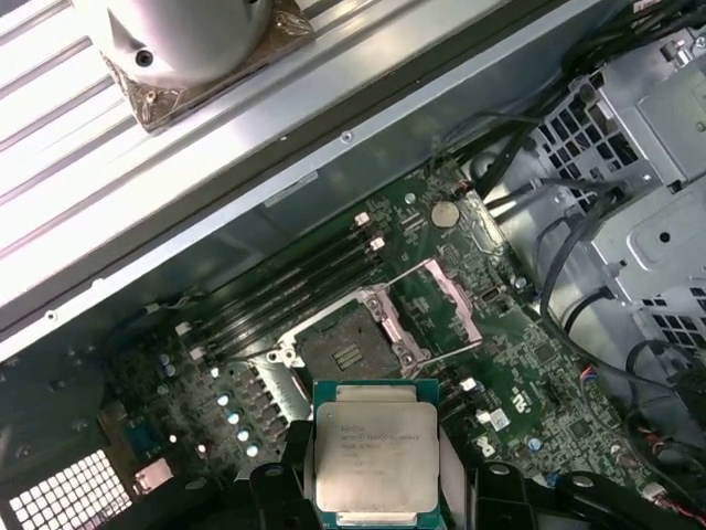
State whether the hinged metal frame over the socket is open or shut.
The hinged metal frame is open.
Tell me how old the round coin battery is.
I can't tell the battery's age from the photo.
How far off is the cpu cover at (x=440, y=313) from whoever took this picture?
Roughly 31.7 cm.
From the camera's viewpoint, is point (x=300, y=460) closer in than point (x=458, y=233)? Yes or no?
Yes.
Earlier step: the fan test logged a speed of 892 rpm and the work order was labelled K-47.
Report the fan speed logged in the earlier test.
The logged fan speed was 892 rpm.
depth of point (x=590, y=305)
Roughly 32.8 cm.
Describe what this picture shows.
A gripper holds a processor above a green circuit board with an exposed socket, inside a metal computer case with black cables.
